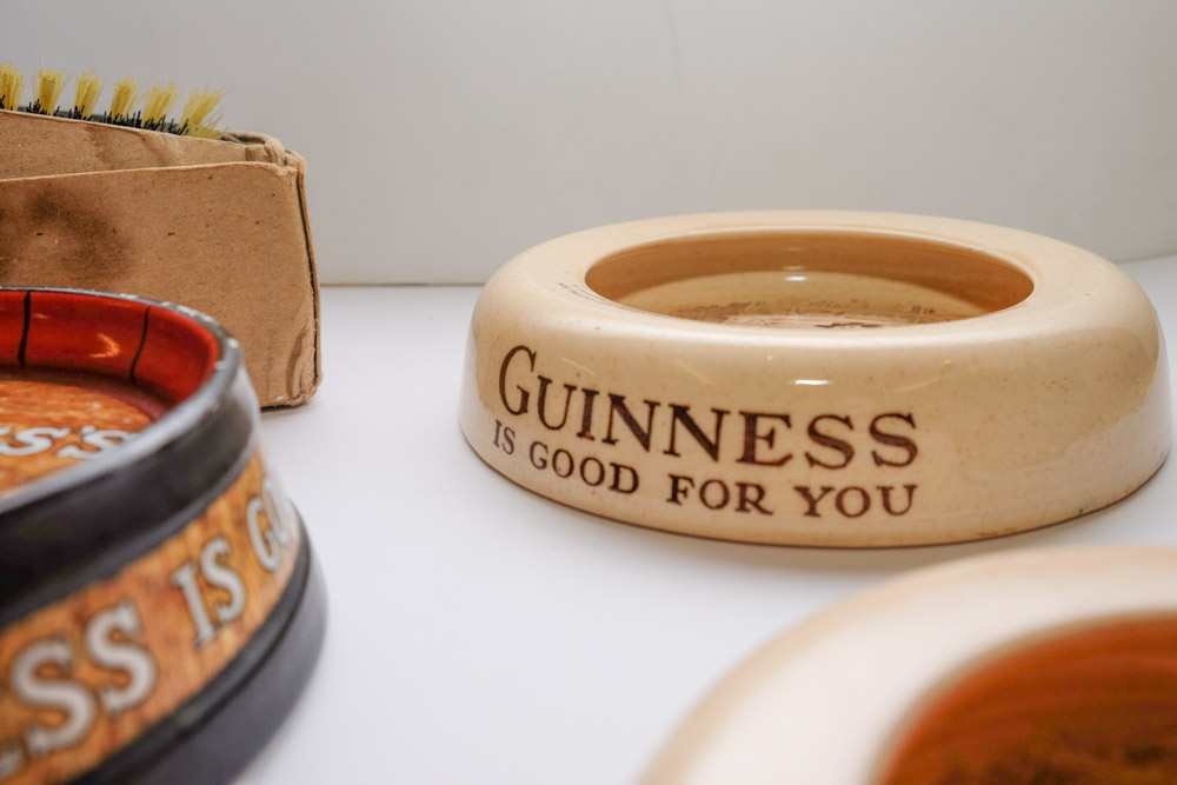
(1) Need the cream ceramic ashtray at (819, 377)'s length.
Solution: 14.3cm or so.
(2) Let me know the depth of the cream ceramic ashtray at (819, 377).
Solution: Roughly 30.8cm.
